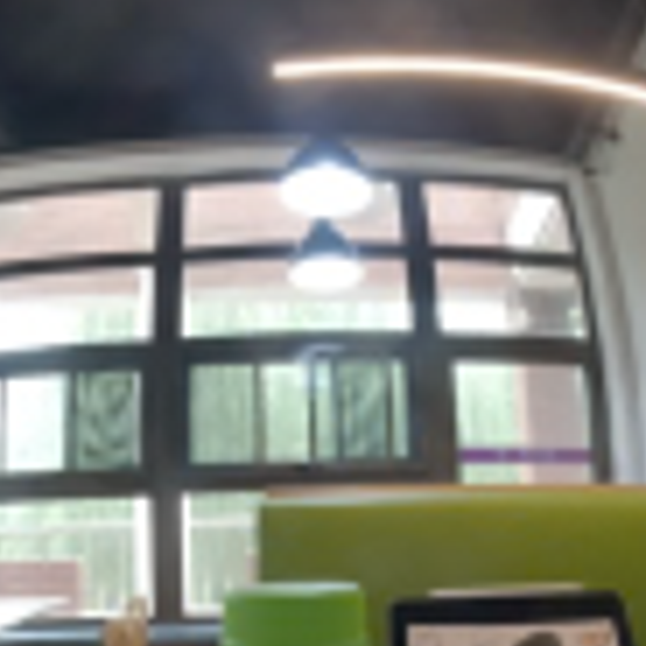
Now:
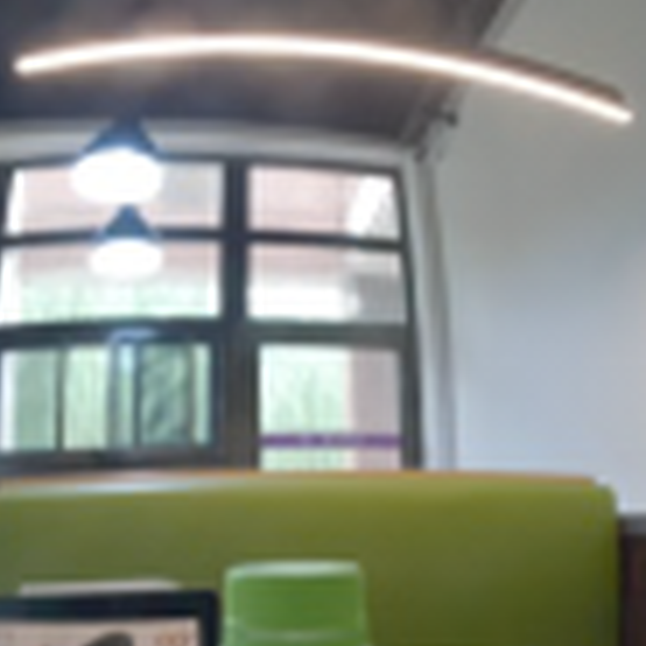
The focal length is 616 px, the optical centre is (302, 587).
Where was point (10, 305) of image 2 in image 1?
[192, 319]
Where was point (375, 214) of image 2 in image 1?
[543, 228]
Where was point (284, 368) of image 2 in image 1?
[474, 383]
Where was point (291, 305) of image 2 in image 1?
[477, 320]
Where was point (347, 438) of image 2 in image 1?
[535, 453]
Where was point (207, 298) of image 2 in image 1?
[396, 313]
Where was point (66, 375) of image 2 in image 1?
[262, 389]
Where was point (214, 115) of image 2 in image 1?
[381, 131]
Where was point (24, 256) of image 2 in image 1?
[207, 271]
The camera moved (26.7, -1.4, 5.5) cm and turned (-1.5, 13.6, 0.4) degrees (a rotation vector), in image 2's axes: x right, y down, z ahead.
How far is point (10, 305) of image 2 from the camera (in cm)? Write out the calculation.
Match in image 1: (192, 319)
Lens distortion: too large to triangulate
Depth ≈ 267.0 cm
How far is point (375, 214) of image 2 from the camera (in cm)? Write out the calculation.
Match in image 1: (543, 228)
Lens distortion: too large to triangulate
Depth ≈ 309.2 cm
